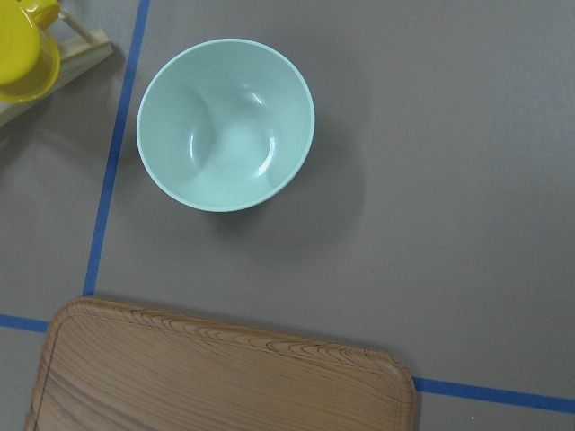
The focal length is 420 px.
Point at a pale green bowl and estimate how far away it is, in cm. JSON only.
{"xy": [226, 118], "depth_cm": 36.1}
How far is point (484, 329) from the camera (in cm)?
32.1
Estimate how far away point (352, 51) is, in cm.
37.1
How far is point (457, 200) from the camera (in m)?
0.339
